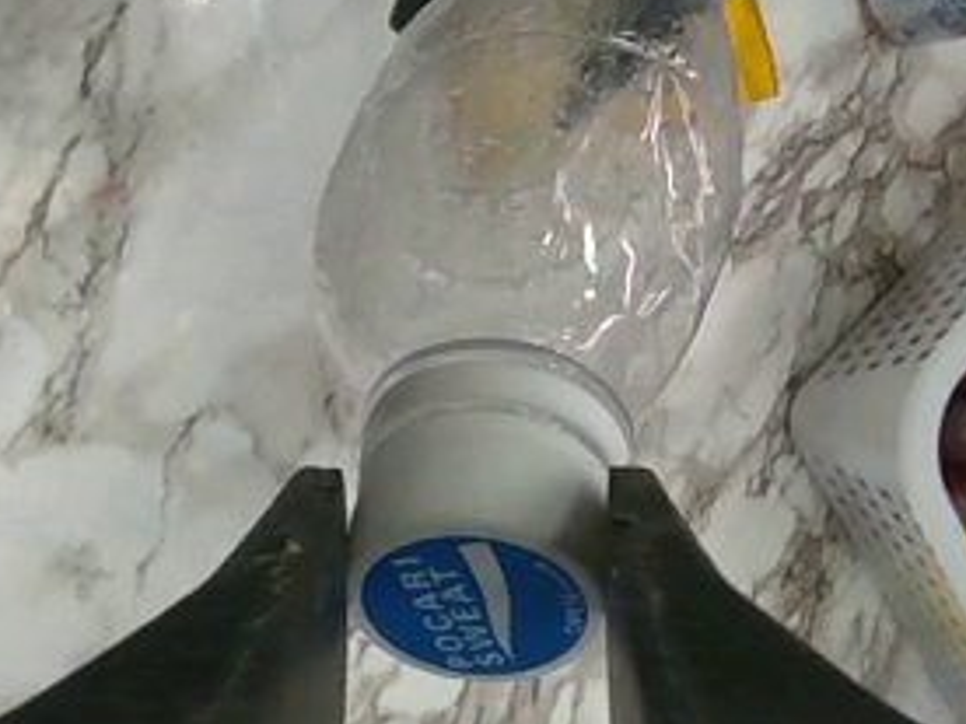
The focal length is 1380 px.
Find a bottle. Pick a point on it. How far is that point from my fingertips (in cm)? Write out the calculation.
Where the fingertips would meet: at (481, 504), depth ≈ 14.9 cm
Bottle: at (533, 190), depth ≈ 16.6 cm
Ahead = object depth - fingertip depth = 16.6 - 14.9 = 1.7 cm
Right of the fingertips ≈ 0.6 cm
Down from the fingertips ≈ -3.5 cm
Total distance = √(ahead² + right² + down²) = √(1.7² + 0.6² + (-3.5)²) = 3.9 cm
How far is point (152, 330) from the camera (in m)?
0.397
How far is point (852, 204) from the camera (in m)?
0.545
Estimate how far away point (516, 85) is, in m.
0.173
